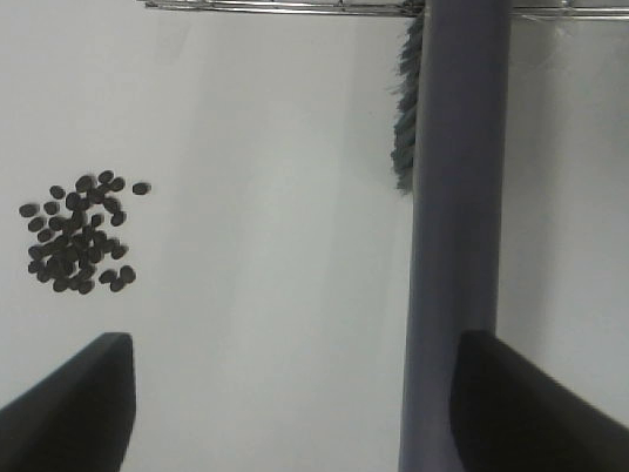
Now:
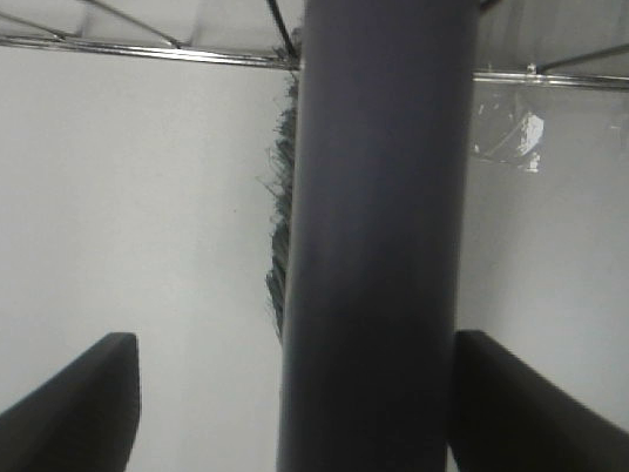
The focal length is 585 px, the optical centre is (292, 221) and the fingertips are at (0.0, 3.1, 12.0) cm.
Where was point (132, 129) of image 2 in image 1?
[306, 62]
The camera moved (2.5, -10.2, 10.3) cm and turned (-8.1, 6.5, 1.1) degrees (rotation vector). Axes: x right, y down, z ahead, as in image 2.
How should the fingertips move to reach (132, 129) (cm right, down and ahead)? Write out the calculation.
In image 1: (306, 62)
Lens distortion: small
With the camera's turn undone = (306, 62) rotated by (8.1, -6.5, -1.1) degrees = (234, -32)
Disparity in y = -32 - 129 = -161 px
Pixels from centre = -32 - 221 = -253 px
Depth = (focal length * move down - pixels from centre * move ahead) / disparity = (585 * (-10.2) - (-253) * 10.3) / (-161) = (-5967 - (-2605.9)) / (-161) = -3361.1 / (-161) = 20.9 cm
Right of the camera = (x - centre x) * depth / focal length = (132 - 292) * 20.9 / 585 = -5.7 cm
Down from the camera = (y - centre y) * depth / focal length = (129 - 221) * 20.9 / 585 = -3.3 cm
From the fingertips = (right, down, depth) - fingertips = (-5.7, -3.3, 20.9) - (0.0, 3.1, 12.0) = (-5.7, -6.4, 8.9) cm
If I closed now, would that point be between the fingertips? no
